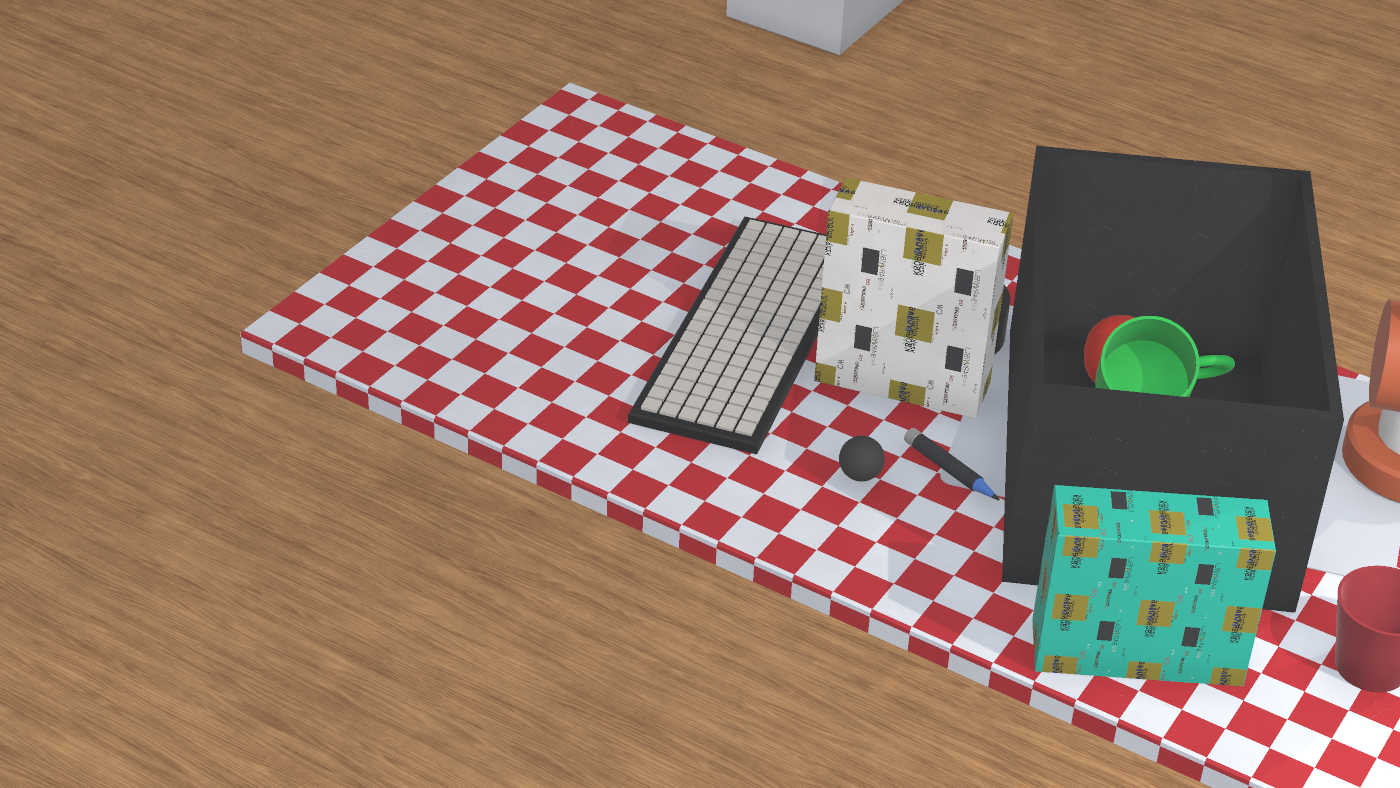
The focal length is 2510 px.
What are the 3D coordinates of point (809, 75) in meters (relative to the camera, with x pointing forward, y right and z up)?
(4.137, 0.180, 0.524)

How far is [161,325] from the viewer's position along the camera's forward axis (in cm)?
354.3

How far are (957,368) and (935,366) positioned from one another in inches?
0.85

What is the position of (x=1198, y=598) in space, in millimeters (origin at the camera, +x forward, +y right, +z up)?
(2095, 416, -170)

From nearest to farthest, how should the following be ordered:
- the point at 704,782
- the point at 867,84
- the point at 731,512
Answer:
the point at 731,512
the point at 704,782
the point at 867,84

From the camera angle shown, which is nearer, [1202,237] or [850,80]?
[1202,237]

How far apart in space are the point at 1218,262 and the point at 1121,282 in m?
0.10

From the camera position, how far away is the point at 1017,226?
12.516ft

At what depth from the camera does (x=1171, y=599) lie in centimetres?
209.8

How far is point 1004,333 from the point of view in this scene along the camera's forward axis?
251.0cm

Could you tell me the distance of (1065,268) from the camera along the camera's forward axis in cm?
247.7

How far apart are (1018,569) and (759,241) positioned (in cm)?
54.4

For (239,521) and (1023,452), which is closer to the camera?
(1023,452)

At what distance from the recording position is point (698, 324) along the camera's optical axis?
2.50m

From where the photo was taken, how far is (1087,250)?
2.46 m

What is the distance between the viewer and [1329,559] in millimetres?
2286

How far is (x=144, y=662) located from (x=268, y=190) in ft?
3.33

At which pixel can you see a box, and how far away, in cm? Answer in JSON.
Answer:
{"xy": [911, 296], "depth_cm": 236.5}
